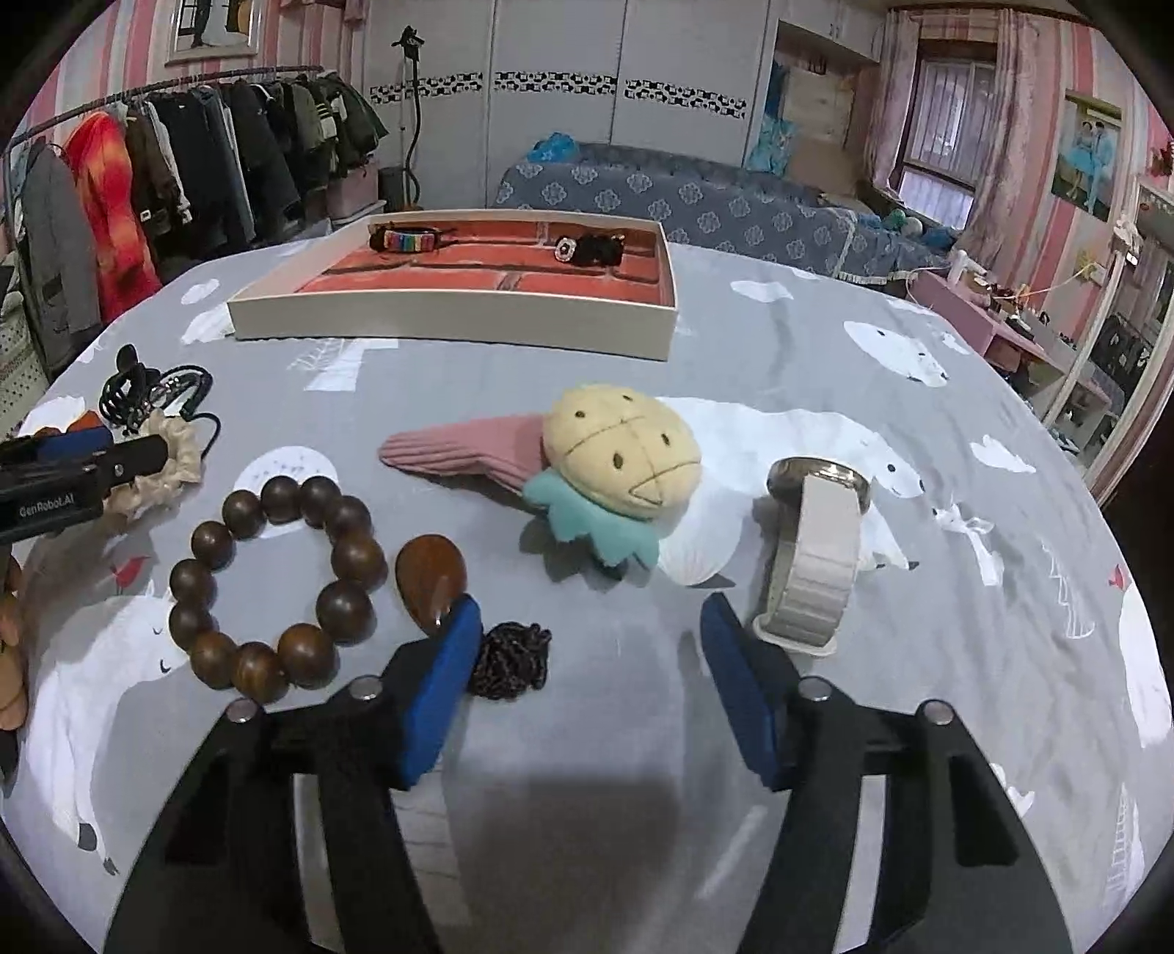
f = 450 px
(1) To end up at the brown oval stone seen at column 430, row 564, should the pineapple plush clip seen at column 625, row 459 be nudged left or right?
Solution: Left.
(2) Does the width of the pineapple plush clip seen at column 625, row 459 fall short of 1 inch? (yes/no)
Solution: No.
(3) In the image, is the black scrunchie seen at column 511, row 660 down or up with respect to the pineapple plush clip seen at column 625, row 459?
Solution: Down.
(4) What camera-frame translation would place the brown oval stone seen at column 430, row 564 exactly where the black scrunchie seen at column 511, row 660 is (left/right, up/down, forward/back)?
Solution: 1.2 inches to the right; 0.8 inches down; 1.1 inches back.
